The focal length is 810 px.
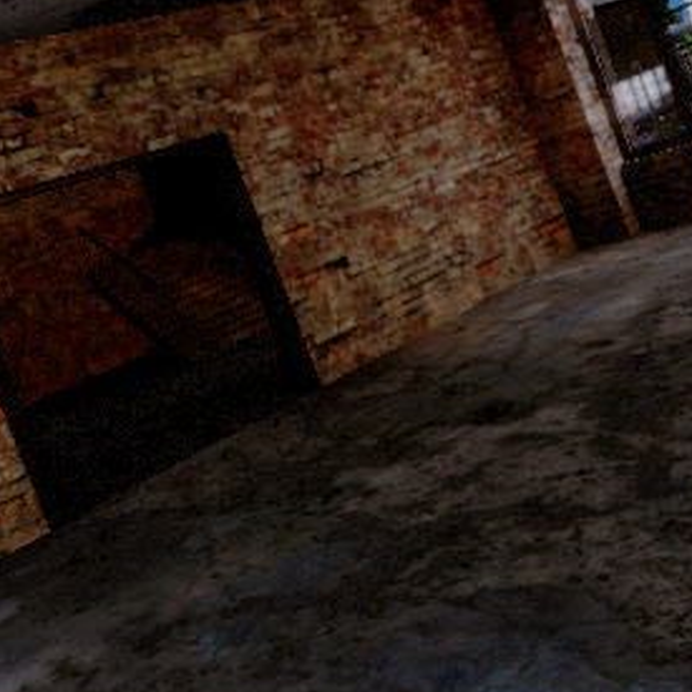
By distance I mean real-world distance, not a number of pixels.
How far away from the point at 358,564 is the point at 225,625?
1.80 ft

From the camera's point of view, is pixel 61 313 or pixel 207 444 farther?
pixel 61 313

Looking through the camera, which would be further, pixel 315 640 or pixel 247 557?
pixel 247 557

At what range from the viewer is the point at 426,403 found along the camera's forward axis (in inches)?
198

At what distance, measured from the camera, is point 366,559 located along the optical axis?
3.21 m

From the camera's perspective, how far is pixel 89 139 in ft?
18.1

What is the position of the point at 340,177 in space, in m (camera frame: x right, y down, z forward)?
(-0.08, -1.48, 6.90)

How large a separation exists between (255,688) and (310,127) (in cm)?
509

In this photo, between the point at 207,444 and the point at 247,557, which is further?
the point at 207,444

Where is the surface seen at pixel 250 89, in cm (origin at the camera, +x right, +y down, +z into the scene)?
(-81, -212, 640)

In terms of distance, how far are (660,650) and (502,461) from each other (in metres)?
1.57

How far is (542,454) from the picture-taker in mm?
3653

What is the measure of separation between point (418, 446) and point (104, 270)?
32.3ft

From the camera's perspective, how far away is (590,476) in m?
3.28

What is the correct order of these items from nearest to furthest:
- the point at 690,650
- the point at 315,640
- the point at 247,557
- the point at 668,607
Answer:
the point at 690,650 < the point at 668,607 < the point at 315,640 < the point at 247,557

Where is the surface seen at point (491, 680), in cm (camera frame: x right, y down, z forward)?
(36, 86, 226)

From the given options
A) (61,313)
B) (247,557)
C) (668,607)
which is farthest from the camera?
(61,313)

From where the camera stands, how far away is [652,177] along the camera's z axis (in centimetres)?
805

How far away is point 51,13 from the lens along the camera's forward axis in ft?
16.4

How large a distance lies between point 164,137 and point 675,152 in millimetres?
4779

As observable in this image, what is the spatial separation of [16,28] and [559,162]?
5.54 m

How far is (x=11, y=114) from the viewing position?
517 centimetres

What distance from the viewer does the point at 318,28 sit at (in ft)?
22.6
